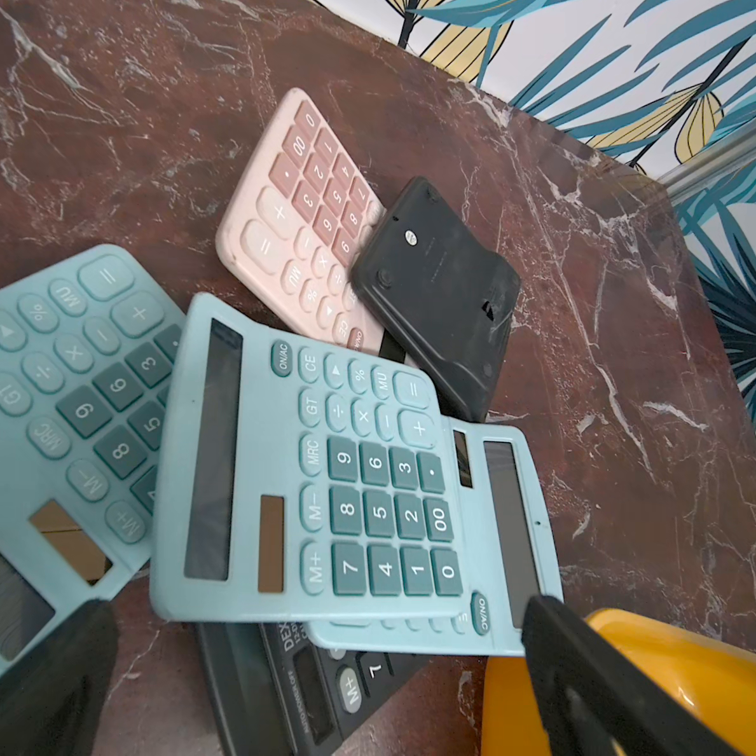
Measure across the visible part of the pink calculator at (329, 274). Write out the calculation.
Actual size ≈ 12.2 cm
Endpoints: (252, 157), (379, 349)
Size in pixels = √((379 - 252)² + (349 - 157)²) = 230 px
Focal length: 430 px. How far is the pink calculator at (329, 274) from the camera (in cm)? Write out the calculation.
Depth = focal length · actual size / size in pixels = 430 · 12.2 / 230 = 22.8 cm
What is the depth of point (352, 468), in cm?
19.4
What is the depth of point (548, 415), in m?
0.357
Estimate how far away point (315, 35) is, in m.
0.357
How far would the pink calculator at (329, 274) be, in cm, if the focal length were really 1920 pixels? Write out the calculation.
Depth = focal length · actual size / size in pixels = 1920 · 12.2 / 230 = 101.8 cm
